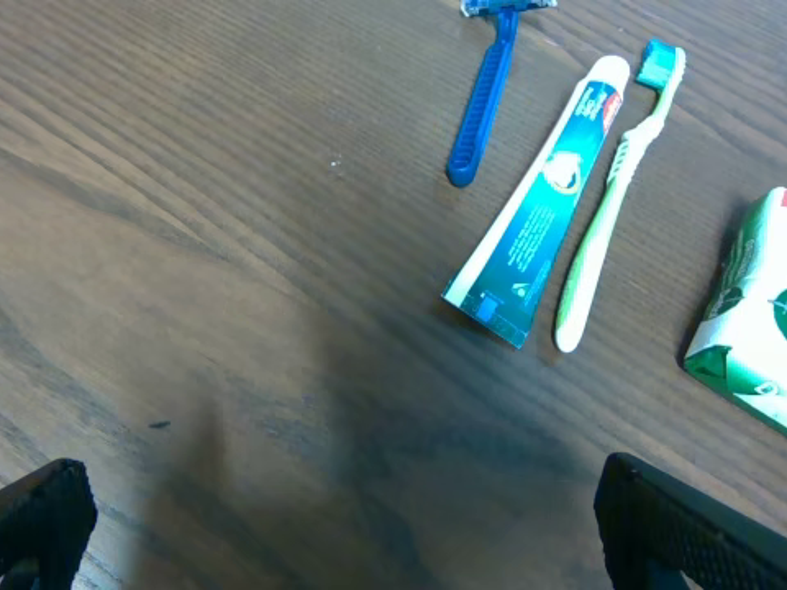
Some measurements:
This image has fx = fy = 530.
[INFO] TCP correction for the blue razor near column 476, row 130: right: 6.1 cm and up: 3.6 cm
[INFO] in-hand camera vertical offset from the gripper axis to the brush near column 661, row 74: up: 5.6 cm
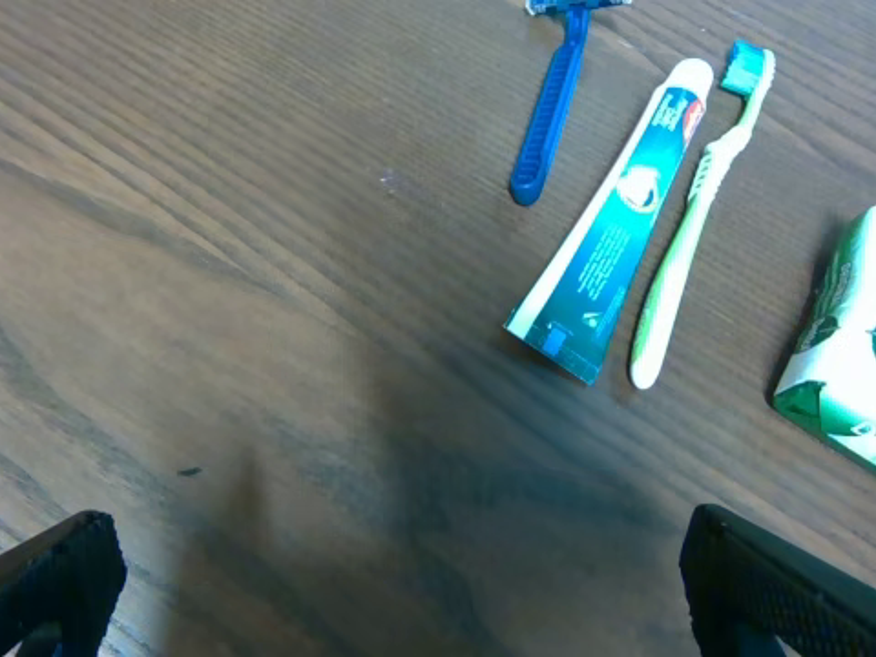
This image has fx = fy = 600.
[INFO] TCP correction for the brush near column 754, row 61: right: 16.0 cm and up: 6.5 cm
[INFO] in-hand camera vertical offset from the gripper axis to the blue razor near column 542, row 135: up: 3.9 cm
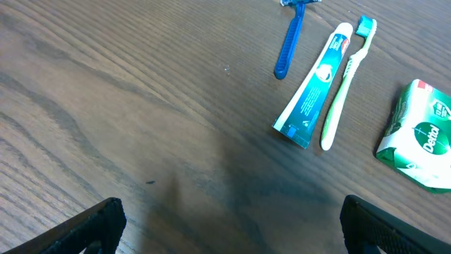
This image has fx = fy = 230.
[INFO] TCP correction for the brush near column 367, row 27: right: 15.7 cm and up: 6.1 cm
[INFO] in-hand camera vertical offset from the gripper axis to the blue razor near column 287, row 52: up: 3.9 cm
